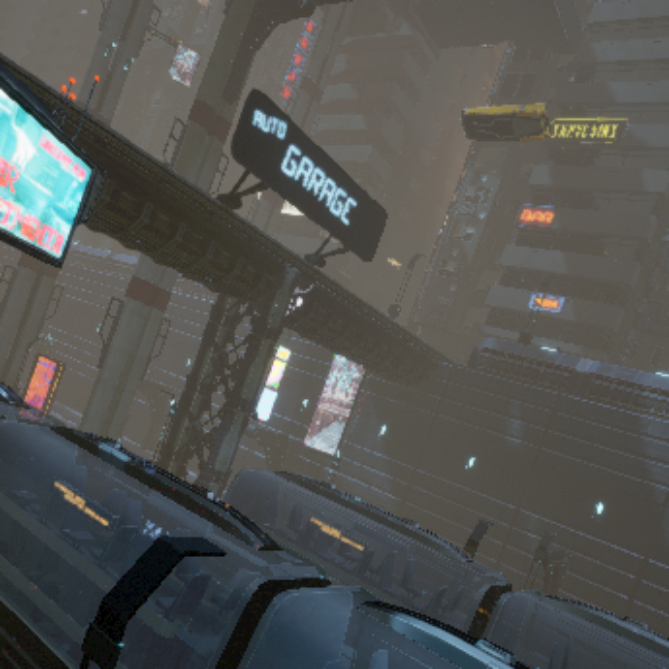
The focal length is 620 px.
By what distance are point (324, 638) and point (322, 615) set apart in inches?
19.4

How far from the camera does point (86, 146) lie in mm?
17127

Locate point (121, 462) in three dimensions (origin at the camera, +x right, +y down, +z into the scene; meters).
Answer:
(-4.00, 2.46, 11.41)

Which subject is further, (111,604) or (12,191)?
(12,191)

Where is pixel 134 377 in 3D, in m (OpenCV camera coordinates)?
(-10.10, 2.37, 31.37)

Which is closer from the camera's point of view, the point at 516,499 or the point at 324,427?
the point at 516,499

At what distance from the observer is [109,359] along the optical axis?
30207mm

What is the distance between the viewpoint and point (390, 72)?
6071 cm

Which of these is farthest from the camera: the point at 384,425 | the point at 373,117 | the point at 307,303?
the point at 373,117

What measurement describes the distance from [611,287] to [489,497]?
1795cm

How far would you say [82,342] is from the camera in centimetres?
5421

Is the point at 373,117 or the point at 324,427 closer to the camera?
the point at 324,427

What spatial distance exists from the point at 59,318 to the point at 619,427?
160ft

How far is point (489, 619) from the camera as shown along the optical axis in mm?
12425

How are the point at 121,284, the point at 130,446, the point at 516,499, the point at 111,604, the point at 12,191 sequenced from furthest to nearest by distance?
the point at 121,284 > the point at 130,446 > the point at 516,499 > the point at 12,191 > the point at 111,604

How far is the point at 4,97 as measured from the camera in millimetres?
7137

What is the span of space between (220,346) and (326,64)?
3477cm

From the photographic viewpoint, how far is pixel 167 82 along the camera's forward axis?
8511 cm

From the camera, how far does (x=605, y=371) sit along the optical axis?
30084mm

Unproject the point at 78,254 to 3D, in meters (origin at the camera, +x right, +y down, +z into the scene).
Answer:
(-23.73, -6.83, 59.28)

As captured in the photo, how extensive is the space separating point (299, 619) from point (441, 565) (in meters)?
24.7

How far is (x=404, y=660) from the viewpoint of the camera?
45.4ft

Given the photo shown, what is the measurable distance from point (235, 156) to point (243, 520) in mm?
11613
